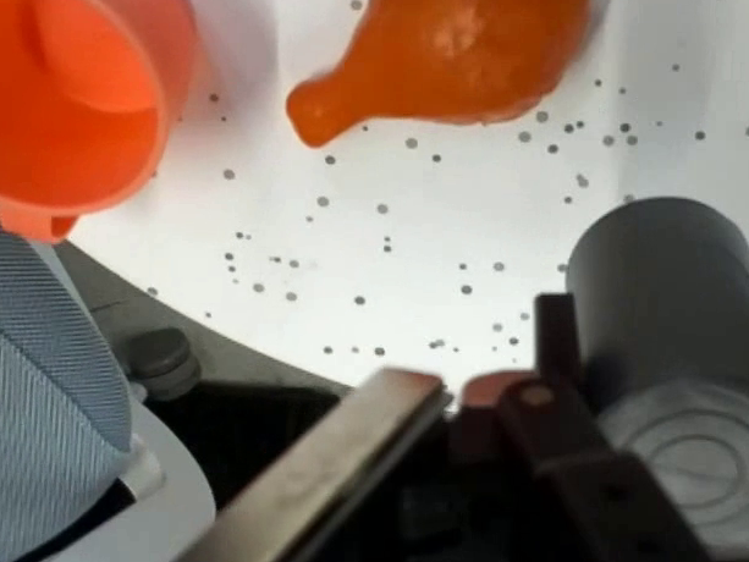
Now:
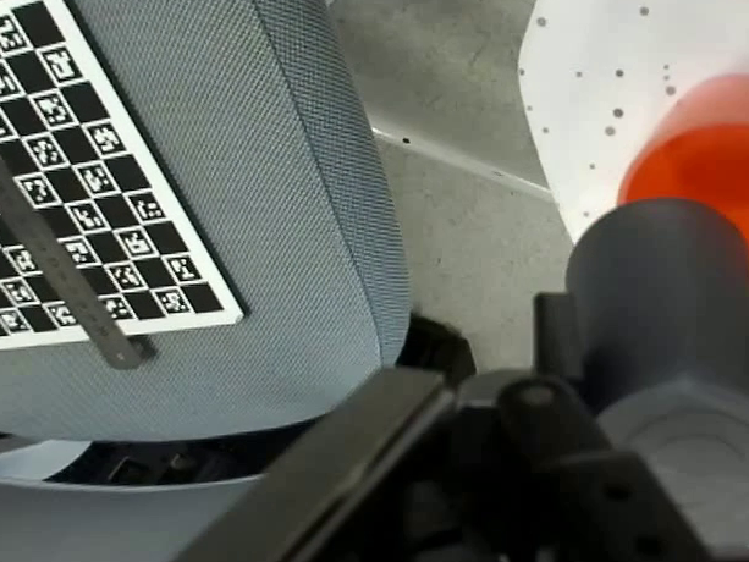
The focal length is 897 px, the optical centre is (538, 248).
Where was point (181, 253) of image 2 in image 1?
out of view
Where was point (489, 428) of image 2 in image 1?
on the gripper
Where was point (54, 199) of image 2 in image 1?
out of view
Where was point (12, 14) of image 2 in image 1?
out of view
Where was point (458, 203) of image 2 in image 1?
hidden
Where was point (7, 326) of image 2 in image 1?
out of view
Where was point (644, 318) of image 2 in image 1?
moved
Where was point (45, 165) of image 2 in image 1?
out of view
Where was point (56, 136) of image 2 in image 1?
out of view
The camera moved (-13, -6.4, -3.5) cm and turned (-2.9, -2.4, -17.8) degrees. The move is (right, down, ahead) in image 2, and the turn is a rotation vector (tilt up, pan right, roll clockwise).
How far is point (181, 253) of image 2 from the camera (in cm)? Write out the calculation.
In image 1: out of view, so can't triangulate
Depth by eye ~ 46.5 cm
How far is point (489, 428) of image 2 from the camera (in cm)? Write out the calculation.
In image 1: it moves with the camera, so can't triangulate
Depth by eye ~ 12.4 cm
